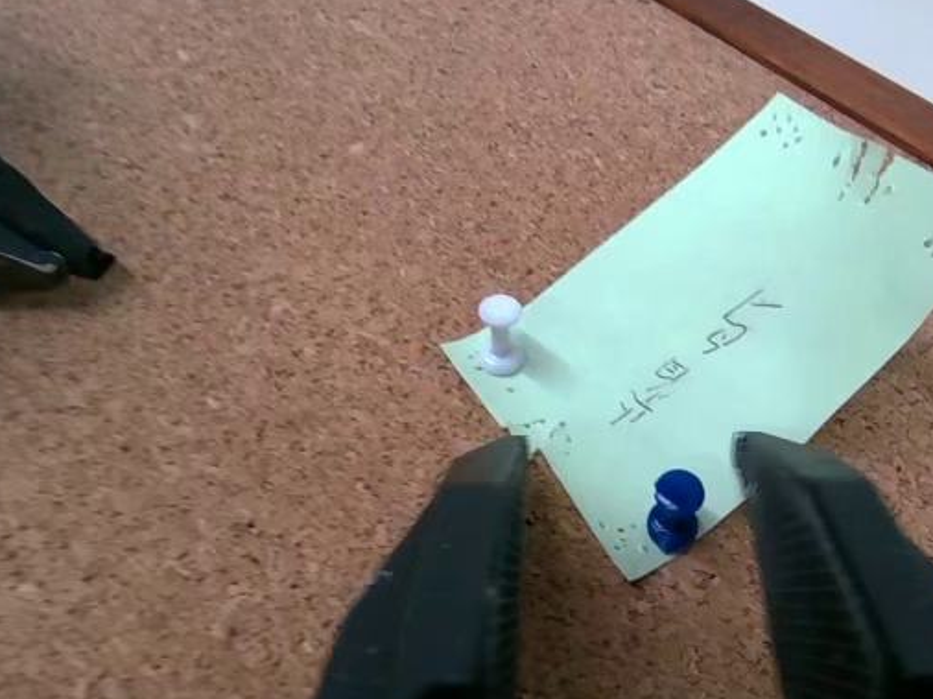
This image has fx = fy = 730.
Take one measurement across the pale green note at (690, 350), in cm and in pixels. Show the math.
Real size: about 7.1 cm
Opposite edges: (548, 458), (926, 172)
Size in pixels = sqrt((926 - 548)^2 + (458 - 172)^2) = 474 px
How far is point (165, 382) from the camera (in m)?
0.115
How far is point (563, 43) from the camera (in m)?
0.178
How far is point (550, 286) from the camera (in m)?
0.133
